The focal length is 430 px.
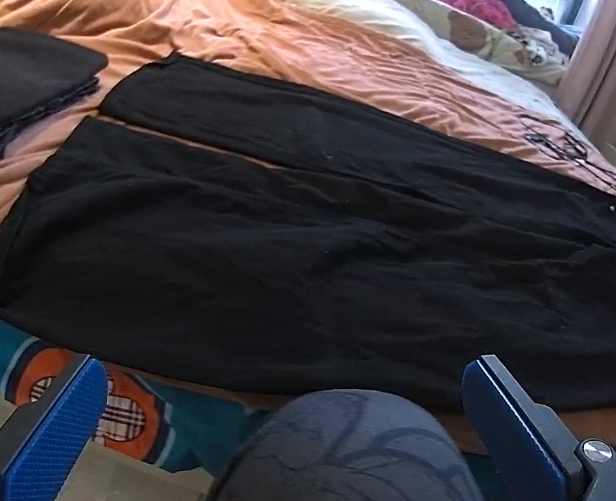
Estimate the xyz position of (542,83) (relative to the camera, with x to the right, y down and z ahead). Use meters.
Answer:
(1.058, -0.719, 1.605)

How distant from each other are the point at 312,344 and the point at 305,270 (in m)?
0.052

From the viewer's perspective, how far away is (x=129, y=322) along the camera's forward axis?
0.227 metres

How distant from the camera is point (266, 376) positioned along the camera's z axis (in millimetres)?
234

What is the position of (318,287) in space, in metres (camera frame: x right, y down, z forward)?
(0.007, 0.024, 0.282)

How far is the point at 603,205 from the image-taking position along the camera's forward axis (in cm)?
67.5

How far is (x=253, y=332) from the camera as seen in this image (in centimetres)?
24.6

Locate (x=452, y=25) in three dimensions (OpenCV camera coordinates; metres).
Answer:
(0.620, -0.928, 1.557)

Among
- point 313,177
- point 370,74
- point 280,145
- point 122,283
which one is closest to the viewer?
point 122,283

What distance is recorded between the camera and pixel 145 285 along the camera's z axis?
243 millimetres

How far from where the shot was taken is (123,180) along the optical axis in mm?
294

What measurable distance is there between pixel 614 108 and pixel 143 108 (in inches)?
77.23

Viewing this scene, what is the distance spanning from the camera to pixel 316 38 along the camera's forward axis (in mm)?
876

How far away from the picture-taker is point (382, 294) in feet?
0.988

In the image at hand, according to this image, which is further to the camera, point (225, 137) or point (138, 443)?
point (225, 137)

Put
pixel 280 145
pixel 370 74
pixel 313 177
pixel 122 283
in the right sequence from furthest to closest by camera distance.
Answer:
1. pixel 370 74
2. pixel 280 145
3. pixel 313 177
4. pixel 122 283

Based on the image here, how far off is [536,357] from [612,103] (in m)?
1.830

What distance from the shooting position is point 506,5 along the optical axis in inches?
63.50

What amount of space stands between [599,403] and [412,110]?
53.7 cm

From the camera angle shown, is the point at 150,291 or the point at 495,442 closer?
the point at 495,442

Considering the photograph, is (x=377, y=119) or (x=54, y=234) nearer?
(x=54, y=234)

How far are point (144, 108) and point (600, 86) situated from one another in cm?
189.6

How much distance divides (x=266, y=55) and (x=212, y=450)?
575 millimetres
